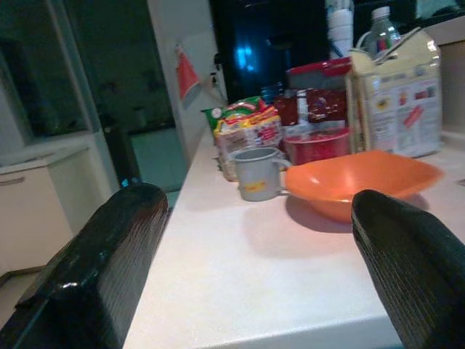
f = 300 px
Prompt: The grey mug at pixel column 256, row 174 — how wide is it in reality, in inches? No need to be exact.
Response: Around 4in across.

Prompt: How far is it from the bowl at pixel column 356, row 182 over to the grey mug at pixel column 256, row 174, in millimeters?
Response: roughly 159mm

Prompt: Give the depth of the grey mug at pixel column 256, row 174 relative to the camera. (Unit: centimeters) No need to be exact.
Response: The camera is 50cm from the grey mug at pixel column 256, row 174.

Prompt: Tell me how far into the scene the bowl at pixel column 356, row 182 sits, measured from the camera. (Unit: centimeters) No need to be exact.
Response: Looks like 46cm.

